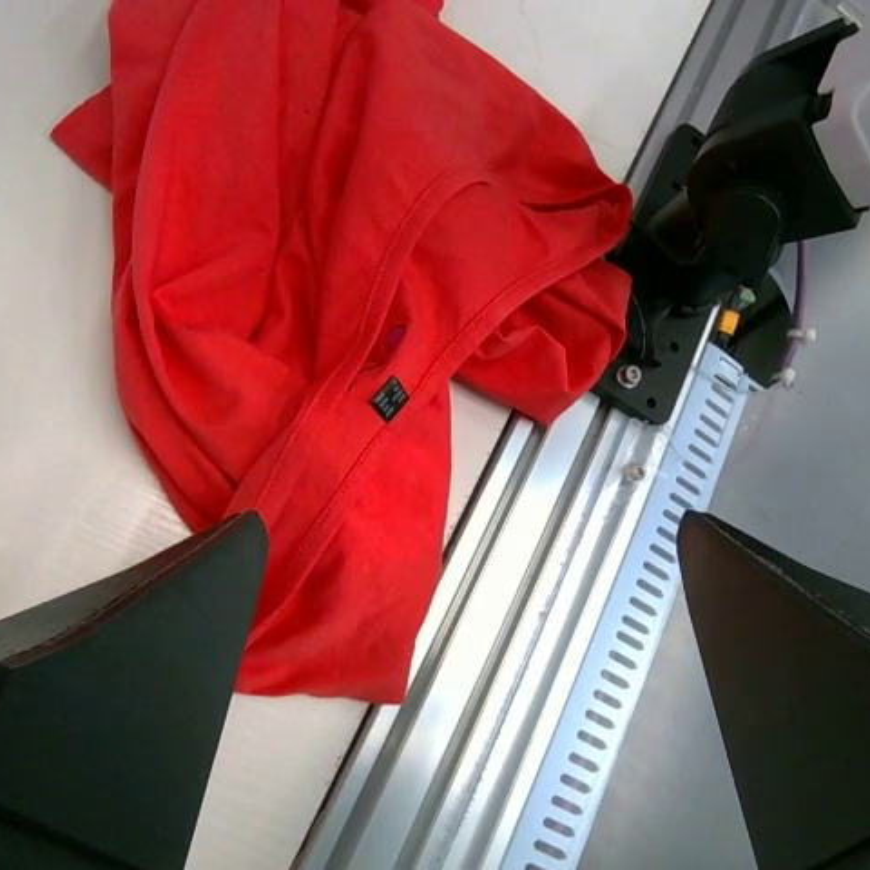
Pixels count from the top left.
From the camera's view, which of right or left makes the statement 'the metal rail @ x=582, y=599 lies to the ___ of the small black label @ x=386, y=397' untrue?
left
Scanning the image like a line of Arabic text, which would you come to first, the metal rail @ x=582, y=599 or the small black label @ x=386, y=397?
the metal rail
